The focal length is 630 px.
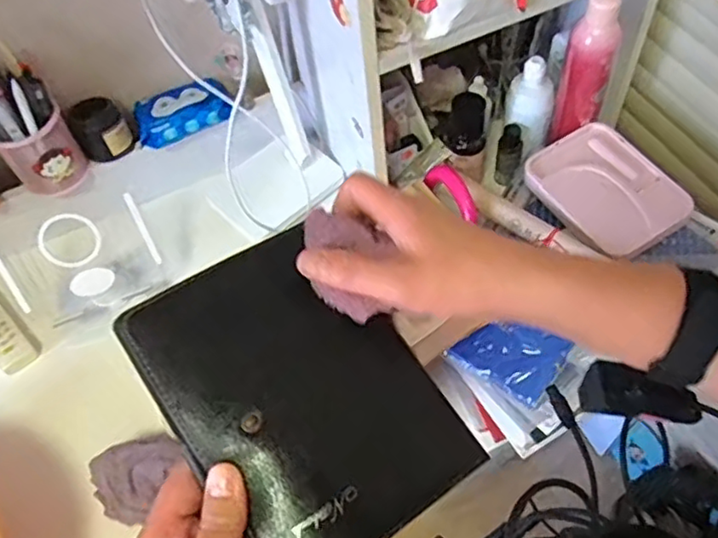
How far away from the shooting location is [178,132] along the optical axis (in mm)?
812

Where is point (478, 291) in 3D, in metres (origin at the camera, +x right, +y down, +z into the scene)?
(0.065, 0.012, 0.339)

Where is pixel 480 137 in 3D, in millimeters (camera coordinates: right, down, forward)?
(156, -168, 800)

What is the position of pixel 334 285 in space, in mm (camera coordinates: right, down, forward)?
(-14, 9, 358)

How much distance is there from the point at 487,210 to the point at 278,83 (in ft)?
0.967

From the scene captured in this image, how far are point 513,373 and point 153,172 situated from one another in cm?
54.7

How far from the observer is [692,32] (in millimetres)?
754

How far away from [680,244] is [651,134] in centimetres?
25.8

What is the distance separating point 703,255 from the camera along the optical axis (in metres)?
0.693

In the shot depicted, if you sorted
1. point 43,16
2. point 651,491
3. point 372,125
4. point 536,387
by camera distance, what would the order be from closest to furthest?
1. point 536,387
2. point 372,125
3. point 43,16
4. point 651,491

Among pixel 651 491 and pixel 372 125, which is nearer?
pixel 372 125

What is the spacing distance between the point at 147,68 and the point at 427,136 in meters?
0.375

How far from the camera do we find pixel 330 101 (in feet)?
2.623

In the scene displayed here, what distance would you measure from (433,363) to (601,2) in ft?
1.407

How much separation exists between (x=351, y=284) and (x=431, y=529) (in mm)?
1053

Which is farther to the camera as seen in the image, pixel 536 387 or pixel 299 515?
pixel 536 387

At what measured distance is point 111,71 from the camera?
2.695ft

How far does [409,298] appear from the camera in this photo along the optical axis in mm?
344

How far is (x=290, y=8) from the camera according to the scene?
779 millimetres

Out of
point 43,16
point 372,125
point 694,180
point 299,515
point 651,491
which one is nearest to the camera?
point 299,515

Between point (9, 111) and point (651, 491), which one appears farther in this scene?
point (651, 491)

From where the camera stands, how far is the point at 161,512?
318 millimetres

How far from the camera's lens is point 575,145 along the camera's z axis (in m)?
0.771
